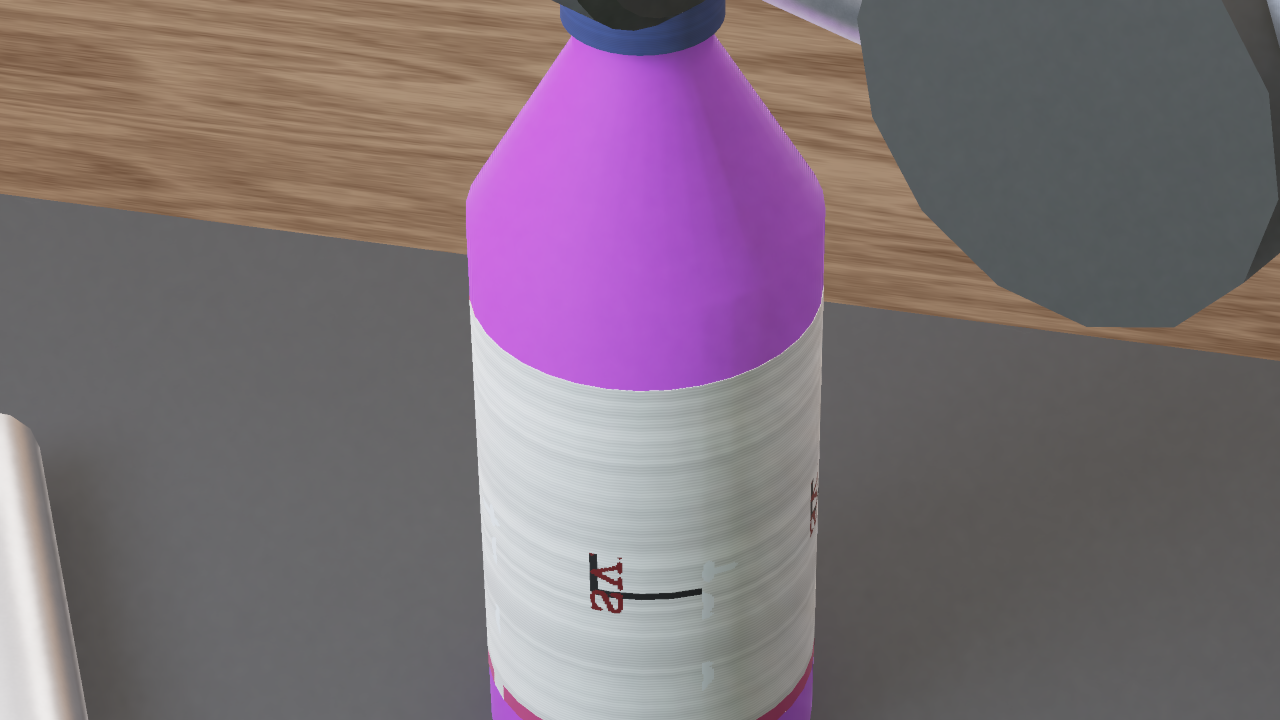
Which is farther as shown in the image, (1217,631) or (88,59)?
(88,59)

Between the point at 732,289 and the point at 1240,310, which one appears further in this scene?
the point at 1240,310

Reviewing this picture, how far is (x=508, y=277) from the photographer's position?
1.979ft

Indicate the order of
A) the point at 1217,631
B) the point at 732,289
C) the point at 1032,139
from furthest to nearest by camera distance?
the point at 1217,631 → the point at 732,289 → the point at 1032,139

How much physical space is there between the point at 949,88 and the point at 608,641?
0.271 meters

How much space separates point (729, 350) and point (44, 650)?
0.168 m

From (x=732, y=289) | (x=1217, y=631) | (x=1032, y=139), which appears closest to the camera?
(x=1032, y=139)

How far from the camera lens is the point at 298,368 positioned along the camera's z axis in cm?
79.2

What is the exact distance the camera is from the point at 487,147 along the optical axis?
1.191m

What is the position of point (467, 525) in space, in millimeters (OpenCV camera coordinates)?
(-39, 37, 744)

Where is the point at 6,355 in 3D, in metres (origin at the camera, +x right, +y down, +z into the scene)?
(-0.153, -0.001, 0.797)

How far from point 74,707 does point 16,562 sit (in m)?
0.043

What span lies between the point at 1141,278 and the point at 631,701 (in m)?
0.285

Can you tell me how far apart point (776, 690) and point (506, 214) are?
0.123 metres

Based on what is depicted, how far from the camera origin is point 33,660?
0.671 m

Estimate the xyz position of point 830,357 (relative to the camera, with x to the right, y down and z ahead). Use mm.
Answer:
(46, -1, 793)

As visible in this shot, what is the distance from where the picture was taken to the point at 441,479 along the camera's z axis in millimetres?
757

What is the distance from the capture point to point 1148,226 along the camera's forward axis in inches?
14.93

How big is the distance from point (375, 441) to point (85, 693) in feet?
0.336

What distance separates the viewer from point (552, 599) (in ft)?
2.109

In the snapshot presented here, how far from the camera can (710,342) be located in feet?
1.971

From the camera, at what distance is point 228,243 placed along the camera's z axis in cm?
83.4
